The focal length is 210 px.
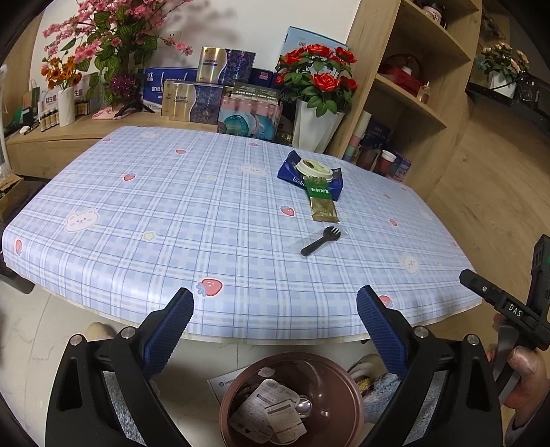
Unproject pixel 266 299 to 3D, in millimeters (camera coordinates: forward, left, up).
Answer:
(243, 10, -91)

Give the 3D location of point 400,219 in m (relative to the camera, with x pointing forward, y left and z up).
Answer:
(0.519, -0.350, 0.013)

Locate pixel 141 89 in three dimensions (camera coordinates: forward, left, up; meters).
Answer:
(0.703, 0.628, 0.638)

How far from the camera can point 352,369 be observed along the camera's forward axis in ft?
1.91

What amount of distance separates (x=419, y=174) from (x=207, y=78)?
100.1cm

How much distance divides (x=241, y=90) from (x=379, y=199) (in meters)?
0.64

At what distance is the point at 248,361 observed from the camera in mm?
581

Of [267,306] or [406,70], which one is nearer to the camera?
[267,306]

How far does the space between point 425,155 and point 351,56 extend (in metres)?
0.55

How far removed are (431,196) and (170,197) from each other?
1.06 m

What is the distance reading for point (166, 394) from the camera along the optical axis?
1.332 feet

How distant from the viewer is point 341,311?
257 millimetres

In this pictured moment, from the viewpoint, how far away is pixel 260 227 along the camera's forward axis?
339 millimetres

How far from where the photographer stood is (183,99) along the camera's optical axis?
689 mm

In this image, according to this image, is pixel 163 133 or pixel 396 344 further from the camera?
pixel 163 133

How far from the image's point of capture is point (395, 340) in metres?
0.06

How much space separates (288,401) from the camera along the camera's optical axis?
1.205 feet

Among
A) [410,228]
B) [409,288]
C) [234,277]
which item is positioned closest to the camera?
[234,277]

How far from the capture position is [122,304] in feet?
0.62

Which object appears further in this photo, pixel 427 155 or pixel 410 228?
pixel 427 155

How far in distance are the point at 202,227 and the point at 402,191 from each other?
0.74 m

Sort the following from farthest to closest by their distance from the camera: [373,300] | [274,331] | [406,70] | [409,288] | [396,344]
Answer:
[406,70], [409,288], [274,331], [373,300], [396,344]

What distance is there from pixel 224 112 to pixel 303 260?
0.56 meters
